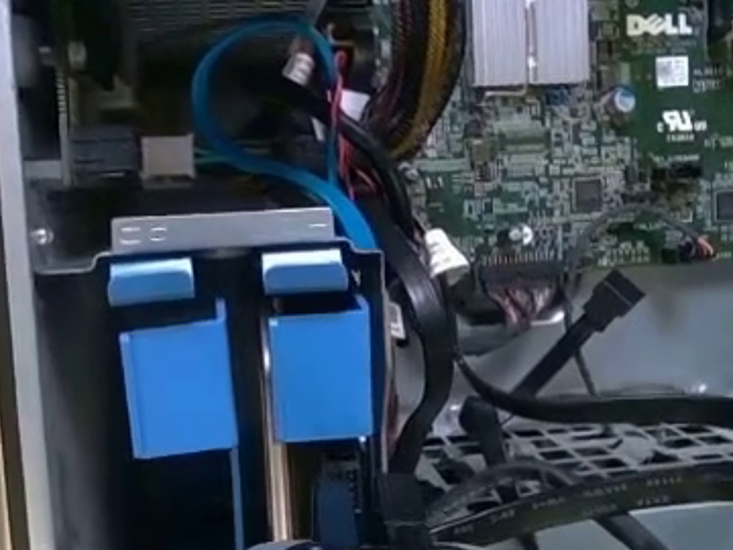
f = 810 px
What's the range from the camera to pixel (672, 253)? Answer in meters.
0.316 m
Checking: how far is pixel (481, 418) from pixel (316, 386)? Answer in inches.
4.4 in
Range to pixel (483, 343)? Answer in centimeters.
30.6 cm
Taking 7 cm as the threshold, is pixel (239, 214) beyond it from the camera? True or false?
true
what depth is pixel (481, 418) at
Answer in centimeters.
26.2 cm
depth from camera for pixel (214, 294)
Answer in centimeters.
16.3 cm
